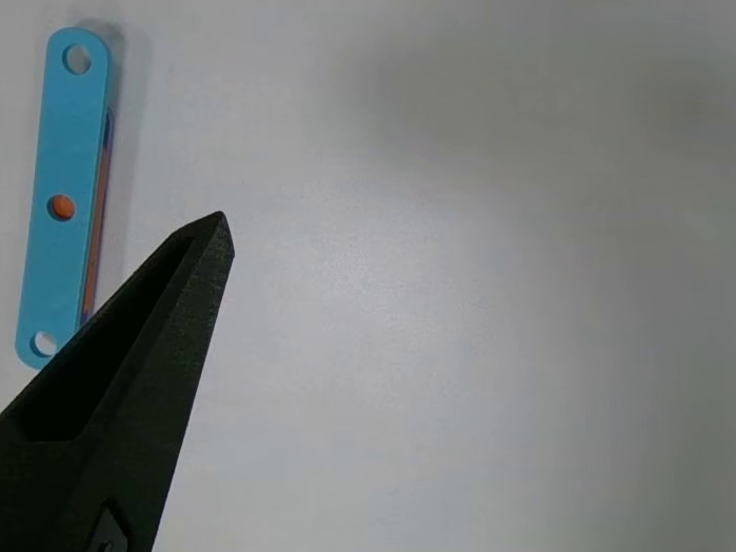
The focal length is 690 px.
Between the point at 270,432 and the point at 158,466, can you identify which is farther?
the point at 270,432

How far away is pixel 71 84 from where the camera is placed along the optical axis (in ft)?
0.772

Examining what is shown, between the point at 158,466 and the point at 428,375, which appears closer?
the point at 158,466

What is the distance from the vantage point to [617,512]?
264 millimetres

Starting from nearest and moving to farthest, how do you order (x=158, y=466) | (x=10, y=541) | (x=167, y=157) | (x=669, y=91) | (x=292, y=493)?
1. (x=10, y=541)
2. (x=158, y=466)
3. (x=669, y=91)
4. (x=167, y=157)
5. (x=292, y=493)

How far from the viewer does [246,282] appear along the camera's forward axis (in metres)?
0.257

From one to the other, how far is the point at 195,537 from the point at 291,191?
0.473 feet

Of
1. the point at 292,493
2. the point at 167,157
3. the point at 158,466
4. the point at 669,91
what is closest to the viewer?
the point at 158,466

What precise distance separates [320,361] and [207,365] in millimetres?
42

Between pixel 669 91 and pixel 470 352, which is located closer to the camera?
pixel 669 91

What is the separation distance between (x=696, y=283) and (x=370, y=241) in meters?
0.121

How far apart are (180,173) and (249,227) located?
0.030 metres

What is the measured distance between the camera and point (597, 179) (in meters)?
0.237

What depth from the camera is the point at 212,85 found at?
242 mm

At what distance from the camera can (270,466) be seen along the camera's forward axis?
0.893 feet

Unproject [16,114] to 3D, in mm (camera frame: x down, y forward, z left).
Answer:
(-56, 251, 121)

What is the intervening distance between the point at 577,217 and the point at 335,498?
14.3 centimetres

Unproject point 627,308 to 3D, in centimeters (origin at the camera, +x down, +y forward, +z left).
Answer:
(1.2, 24.6, -9.6)

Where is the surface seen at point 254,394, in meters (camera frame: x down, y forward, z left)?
(0.045, 0.266, 0.042)

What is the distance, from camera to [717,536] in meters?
0.262

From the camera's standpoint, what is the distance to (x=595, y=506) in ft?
0.866

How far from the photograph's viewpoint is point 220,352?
26.4 cm

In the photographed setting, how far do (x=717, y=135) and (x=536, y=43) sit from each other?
7.2 cm
